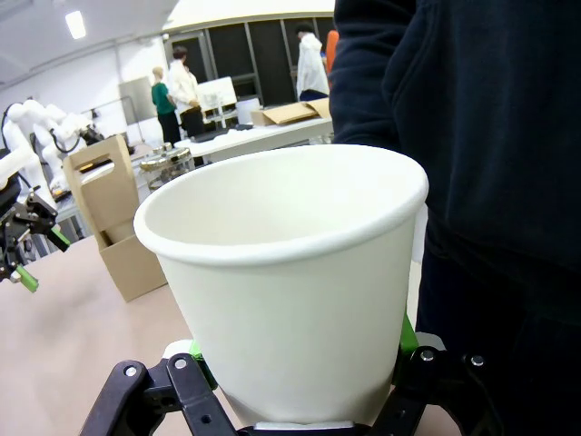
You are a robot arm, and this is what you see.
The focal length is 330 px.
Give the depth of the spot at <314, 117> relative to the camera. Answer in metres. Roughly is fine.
1.67 m.
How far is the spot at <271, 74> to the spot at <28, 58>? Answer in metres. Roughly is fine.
4.66 m.
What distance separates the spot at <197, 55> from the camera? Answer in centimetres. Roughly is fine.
563 cm.
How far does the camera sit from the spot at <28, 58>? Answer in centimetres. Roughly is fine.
341 cm.
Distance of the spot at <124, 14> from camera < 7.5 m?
Yes.
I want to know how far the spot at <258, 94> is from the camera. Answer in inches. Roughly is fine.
248 in.
